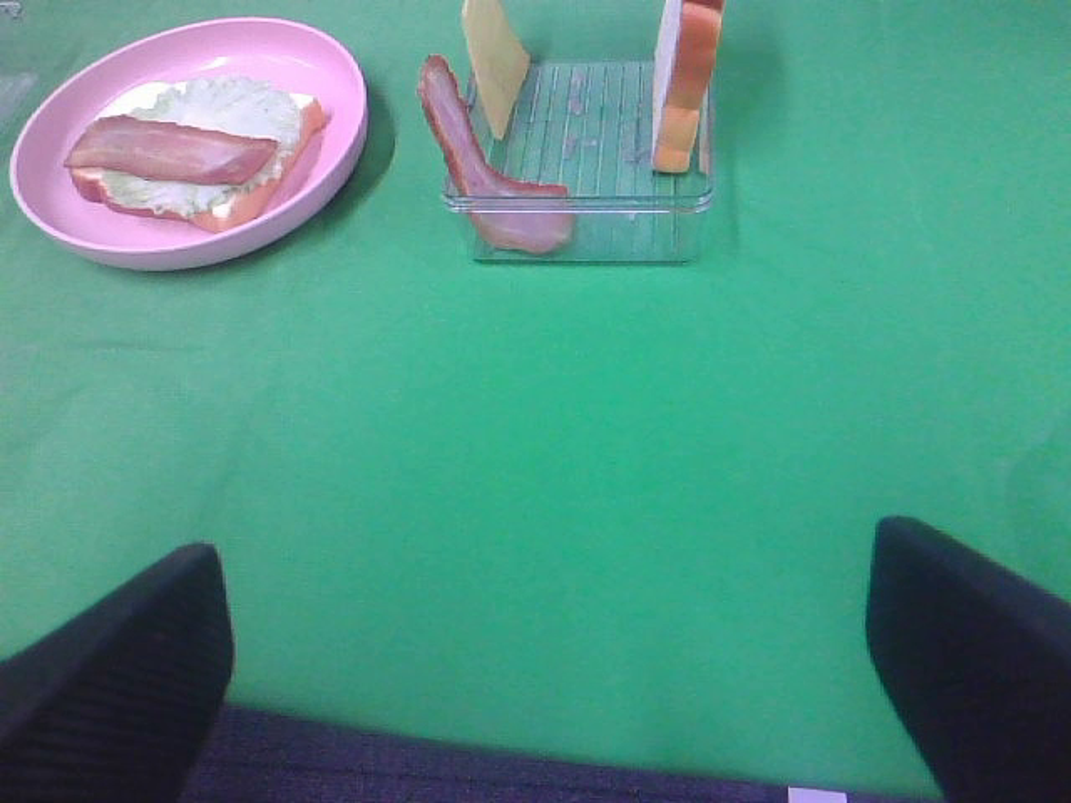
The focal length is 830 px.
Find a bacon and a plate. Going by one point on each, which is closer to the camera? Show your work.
Bacon: at (151, 149), depth ≈ 47.9 cm
Plate: at (288, 54), depth ≈ 54.6 cm
Compare the depths: 47.9 < 54.6
Closer: bacon
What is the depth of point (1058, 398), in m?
0.364
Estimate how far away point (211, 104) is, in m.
0.504
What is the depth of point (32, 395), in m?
0.423
